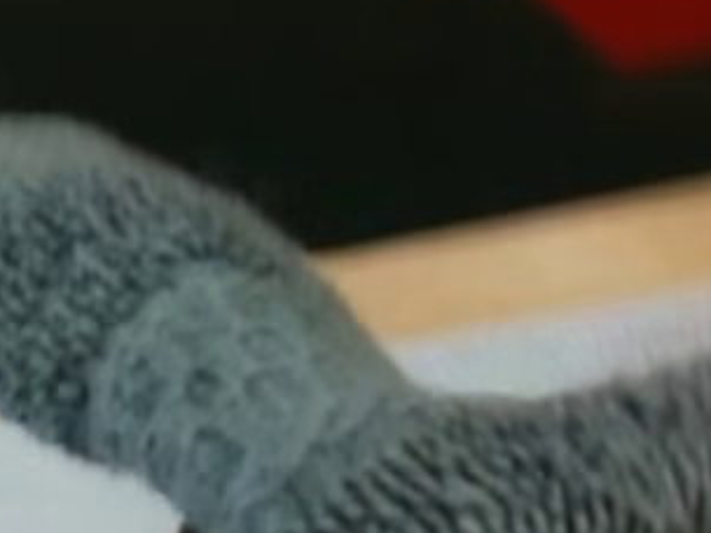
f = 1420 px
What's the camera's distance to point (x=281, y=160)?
approx. 26.2 in
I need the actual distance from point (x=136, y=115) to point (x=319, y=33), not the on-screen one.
approx. 3.7 in
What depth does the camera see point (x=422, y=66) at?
approx. 26.3 in
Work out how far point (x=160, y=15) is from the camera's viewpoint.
approx. 26.7 in
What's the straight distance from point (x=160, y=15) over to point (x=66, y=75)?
approx. 2.1 in
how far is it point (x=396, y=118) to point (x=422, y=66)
approx. 1.1 in
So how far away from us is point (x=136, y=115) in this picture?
approx. 26.4 in
